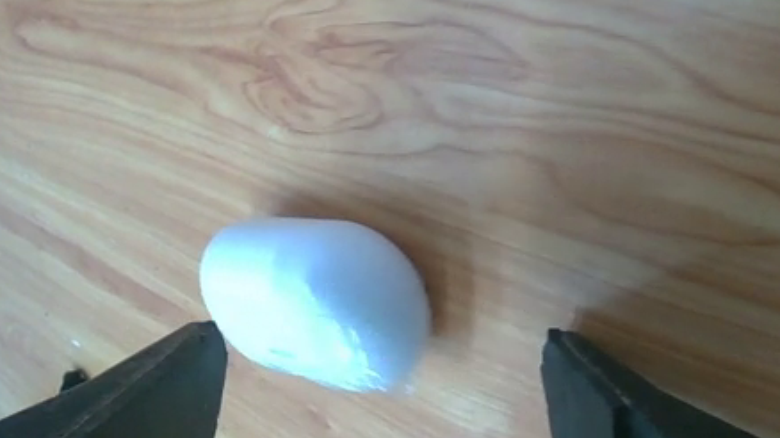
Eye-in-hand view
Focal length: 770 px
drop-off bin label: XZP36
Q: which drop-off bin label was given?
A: XZP36
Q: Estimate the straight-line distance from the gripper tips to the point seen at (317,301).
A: 1.8 cm
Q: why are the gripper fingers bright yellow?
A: They aren't yellow, they're black.
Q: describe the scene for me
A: A smooth, shiny white rounded object sits on a light brown wood-grain surface. Dark gripper fingers reach in from the bottom edge, one on either side of the view. The image is a bit blurry, and there are soft shadows on the surface.
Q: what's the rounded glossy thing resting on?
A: A wood-grain surface
